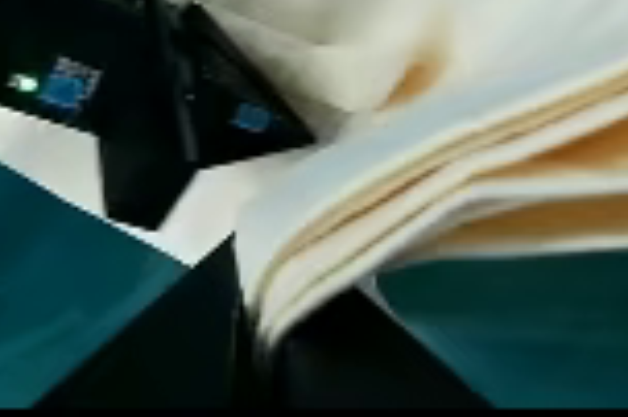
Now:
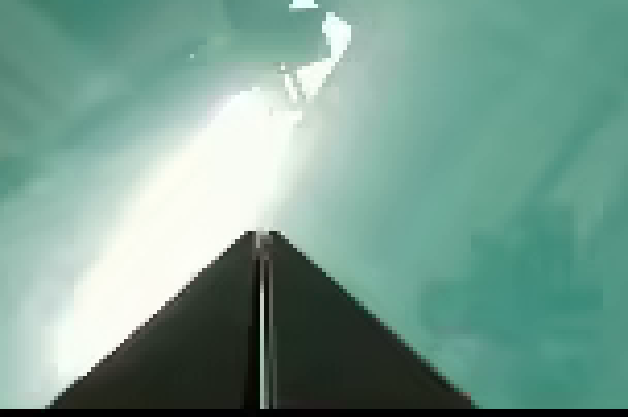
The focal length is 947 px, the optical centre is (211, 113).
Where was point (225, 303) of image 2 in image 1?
on the gripper
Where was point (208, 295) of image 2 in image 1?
on the gripper
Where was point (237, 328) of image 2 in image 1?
on the gripper
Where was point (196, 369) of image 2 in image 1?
on the gripper
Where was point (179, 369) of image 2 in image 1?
on the gripper
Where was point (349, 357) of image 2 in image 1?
on the gripper
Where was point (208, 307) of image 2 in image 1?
on the gripper
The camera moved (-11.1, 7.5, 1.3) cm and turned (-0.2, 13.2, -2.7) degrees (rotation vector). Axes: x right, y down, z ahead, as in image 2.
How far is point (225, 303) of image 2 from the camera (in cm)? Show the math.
Match in image 1: it moves with the camera, so can't triangulate
Depth ~ 13.3 cm
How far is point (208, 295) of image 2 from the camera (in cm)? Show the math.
Match in image 1: it moves with the camera, so can't triangulate
Depth ~ 13.6 cm
